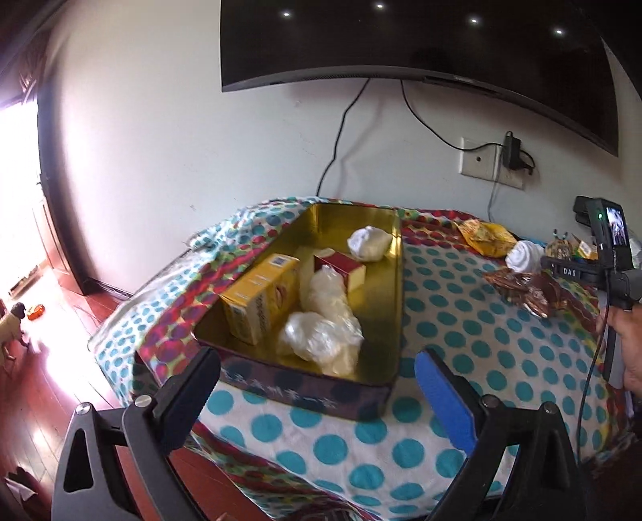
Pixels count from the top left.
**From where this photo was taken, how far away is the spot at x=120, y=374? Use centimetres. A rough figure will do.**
33 centimeters

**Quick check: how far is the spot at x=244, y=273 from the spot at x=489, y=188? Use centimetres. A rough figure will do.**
53 centimeters

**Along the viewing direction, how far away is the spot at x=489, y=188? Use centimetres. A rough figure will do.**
43 centimeters

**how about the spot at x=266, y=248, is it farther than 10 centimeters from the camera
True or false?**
True

